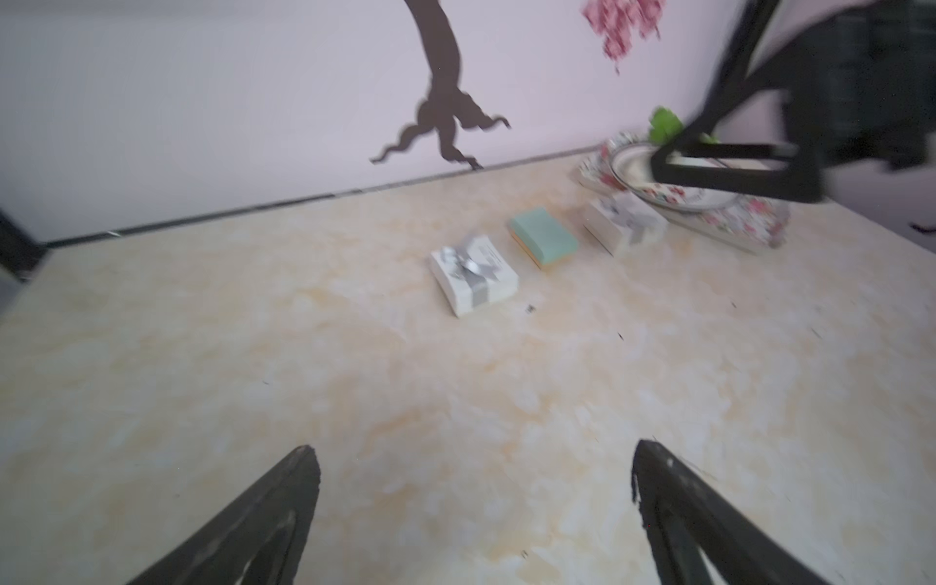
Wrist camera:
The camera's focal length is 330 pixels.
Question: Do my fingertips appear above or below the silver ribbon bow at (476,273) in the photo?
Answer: below

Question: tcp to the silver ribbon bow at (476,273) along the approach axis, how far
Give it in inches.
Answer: 10.4 inches

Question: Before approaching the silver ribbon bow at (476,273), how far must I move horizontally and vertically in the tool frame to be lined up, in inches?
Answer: right: 0.2 inches and down: 2.7 inches

